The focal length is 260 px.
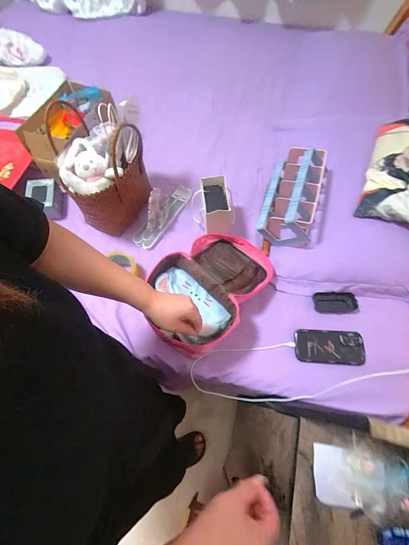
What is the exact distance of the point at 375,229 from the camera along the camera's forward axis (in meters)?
0.707

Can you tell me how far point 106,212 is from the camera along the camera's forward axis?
28.02 inches

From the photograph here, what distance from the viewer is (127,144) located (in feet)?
2.161

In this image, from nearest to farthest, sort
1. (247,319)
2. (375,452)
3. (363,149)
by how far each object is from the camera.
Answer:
(375,452) → (247,319) → (363,149)

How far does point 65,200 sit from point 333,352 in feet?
3.156

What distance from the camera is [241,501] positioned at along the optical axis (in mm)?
323

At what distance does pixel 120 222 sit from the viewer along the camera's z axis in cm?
77.6

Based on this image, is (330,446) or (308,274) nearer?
(330,446)

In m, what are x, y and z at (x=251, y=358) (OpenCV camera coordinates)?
(0.120, 0.221, 0.660)

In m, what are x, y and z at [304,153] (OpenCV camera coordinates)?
(0.287, -0.341, 0.735)

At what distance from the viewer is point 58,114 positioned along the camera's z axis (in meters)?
0.850

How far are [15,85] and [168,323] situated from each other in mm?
1265

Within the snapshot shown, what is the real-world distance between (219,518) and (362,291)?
618mm

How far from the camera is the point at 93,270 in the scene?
0.393m

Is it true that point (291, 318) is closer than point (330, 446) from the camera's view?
No

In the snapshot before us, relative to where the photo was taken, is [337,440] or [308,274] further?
[308,274]

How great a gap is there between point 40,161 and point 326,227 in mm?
900

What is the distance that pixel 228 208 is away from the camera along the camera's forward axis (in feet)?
2.312

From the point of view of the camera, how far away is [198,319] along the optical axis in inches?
19.13

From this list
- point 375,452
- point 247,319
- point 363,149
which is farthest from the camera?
point 363,149

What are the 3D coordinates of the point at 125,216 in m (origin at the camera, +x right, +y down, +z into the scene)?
(-0.240, -0.169, 0.775)

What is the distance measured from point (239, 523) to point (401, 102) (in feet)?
5.024

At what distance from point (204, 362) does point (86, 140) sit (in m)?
0.655
